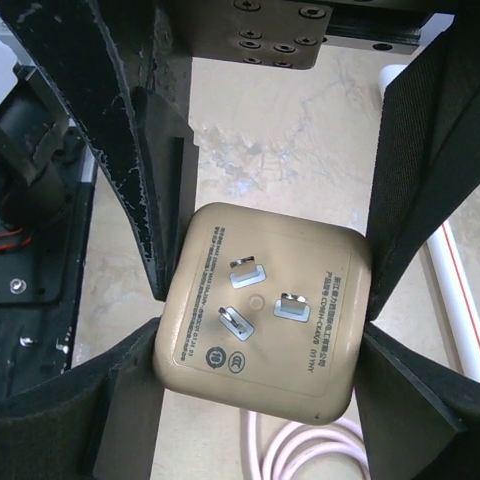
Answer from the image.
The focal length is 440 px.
range to the beige square plug block at (262,327): 12.1 cm
